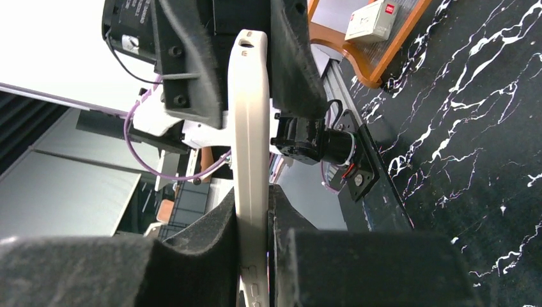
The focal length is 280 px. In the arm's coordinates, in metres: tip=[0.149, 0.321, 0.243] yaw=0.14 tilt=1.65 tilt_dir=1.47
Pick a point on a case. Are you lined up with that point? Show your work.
Case: at (249, 128)
Spot straight below the gripper: right of the image
Offset right in the image ≈ 0.057 m (measured in the arm's xy plane; from this camera angle, the point appears left of the landing spot)
Offset up in the image ≈ -0.039 m
Image right, in the arm's axes = (cos(yaw), sin(yaw)) = (cos(0.14), sin(0.14)) = (0.990, 0.140)
Image up, in the arm's axes = (-sin(yaw), cos(yaw)) = (-0.140, 0.990)
Move = offset right · image right + offset up · image up = 0.057 · (0.990, 0.140) + (-0.039) · (-0.140, 0.990) = (0.062, -0.031) m
Target = tip + move = (0.149, 0.321) + (0.062, -0.031) = (0.211, 0.290) m
Distance to move = √(0.062² + (-0.031)²) = 0.069 m
Lined up (within 0.02 m)? 0.069 ≥ 0.02, so no
